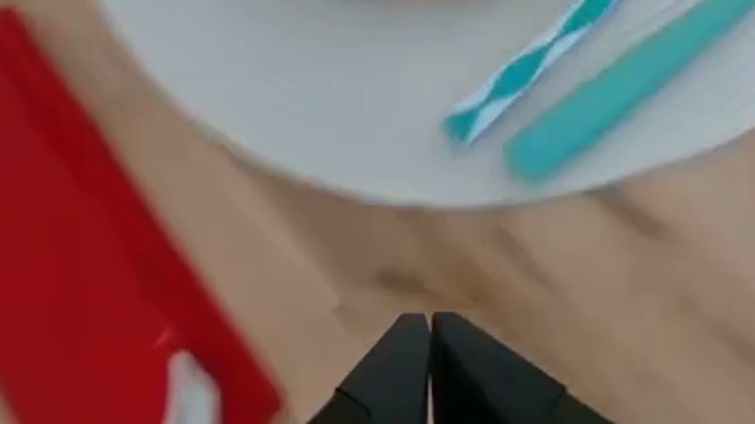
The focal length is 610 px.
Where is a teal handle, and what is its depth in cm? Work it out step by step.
Position in the image: (567, 130)
Opposite edges: (637, 48), (664, 85)
Size in pixels = sqrt((664 - 637)^2 + (85 - 48)^2) = 46 px
Physical size: about 1.6 cm
Depth = focal length * physical size / size in pixels = 610 * 1.6 / 46 = 21.2 cm
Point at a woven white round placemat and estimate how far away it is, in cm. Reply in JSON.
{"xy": [318, 69], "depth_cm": 25.4}
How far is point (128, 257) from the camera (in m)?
0.272
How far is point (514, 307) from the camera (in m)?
0.244
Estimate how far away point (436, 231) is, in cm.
24.9
